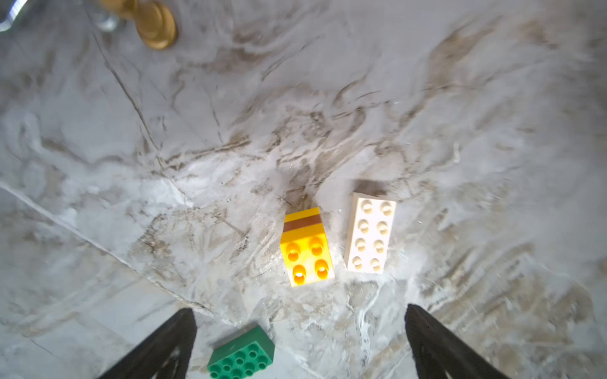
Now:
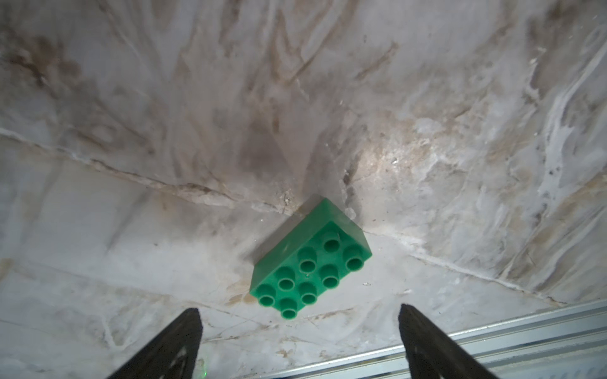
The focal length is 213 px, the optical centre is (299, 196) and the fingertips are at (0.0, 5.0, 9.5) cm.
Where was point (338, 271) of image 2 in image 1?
[254, 367]
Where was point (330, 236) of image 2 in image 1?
[252, 350]
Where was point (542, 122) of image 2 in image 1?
[356, 318]
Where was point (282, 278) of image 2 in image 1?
[226, 364]
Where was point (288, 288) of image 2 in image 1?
[227, 370]
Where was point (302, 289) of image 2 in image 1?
[234, 373]
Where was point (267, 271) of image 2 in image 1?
[219, 358]
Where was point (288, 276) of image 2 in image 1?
[228, 364]
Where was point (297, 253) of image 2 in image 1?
[236, 353]
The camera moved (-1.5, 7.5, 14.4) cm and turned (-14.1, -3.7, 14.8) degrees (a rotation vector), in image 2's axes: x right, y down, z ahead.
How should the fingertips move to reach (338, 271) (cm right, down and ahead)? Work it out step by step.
Match in image 1: (254, 367)
Lens distortion: small, but non-square pixels can throw off triangulation
Estimated depth ≈ 11.2 cm
Right of the camera ≈ 2.0 cm
Down from the camera ≈ 3.7 cm
From the fingertips = (right, down, depth) − fingertips = (2.0, 3.7, 11.2) − (0.0, 5.0, 9.5) = (2.0, -1.3, 1.7) cm
Between the fingers? no
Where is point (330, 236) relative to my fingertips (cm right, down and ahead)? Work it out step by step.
Match in image 1: (252, 350)
Lens distortion: small, but non-square pixels can throw off triangulation
Estimated depth ≈ 10.1 cm
Right of the camera = (x − centre x) × depth / focal length = (330 − 299) × 10.1 / 213 = 1.5 cm
Down from the camera = (y − centre y) × depth / focal length = (236 − 196) × 10.1 / 213 = 1.9 cm
From the fingertips = (right, down, depth) − fingertips = (1.5, 1.9, 10.1) − (0.0, 5.0, 9.5) = (1.5, -3.1, 0.6) cm
Between the fingers? no
